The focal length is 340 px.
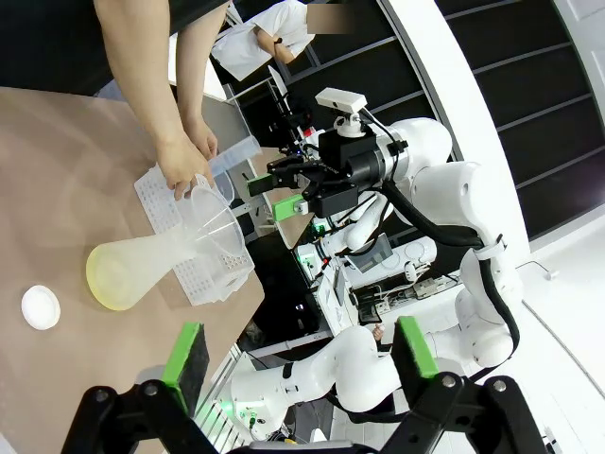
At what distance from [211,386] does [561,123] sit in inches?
208.74

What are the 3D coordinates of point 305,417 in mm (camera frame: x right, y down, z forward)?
(20, 672, 1127)

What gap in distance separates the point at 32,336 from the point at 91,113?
1.395 feet

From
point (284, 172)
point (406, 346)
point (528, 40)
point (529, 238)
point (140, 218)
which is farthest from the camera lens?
point (529, 238)

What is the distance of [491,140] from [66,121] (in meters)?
4.656

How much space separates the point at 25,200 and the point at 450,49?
467.3 centimetres

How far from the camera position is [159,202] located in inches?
23.40

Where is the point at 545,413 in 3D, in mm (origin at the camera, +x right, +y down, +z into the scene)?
(2047, 1502, 2029)

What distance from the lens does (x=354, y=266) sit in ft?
9.393

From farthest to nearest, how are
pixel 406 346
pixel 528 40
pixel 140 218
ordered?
pixel 528 40 → pixel 140 218 → pixel 406 346

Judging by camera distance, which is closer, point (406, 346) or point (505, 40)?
point (406, 346)

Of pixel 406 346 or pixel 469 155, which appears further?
pixel 469 155

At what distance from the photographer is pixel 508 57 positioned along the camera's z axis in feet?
11.750

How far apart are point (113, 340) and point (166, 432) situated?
419 mm

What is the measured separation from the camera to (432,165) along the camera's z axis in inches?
20.19

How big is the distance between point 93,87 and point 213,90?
790mm

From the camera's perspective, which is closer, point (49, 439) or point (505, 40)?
point (49, 439)

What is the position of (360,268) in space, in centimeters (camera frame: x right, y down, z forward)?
(51.8, 29.7, 289.5)

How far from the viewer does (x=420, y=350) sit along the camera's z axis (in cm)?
11.5

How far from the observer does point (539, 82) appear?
359.7cm

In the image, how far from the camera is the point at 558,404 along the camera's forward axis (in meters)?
2.027

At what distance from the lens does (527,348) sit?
9.180 feet

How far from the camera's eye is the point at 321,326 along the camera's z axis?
253.5cm
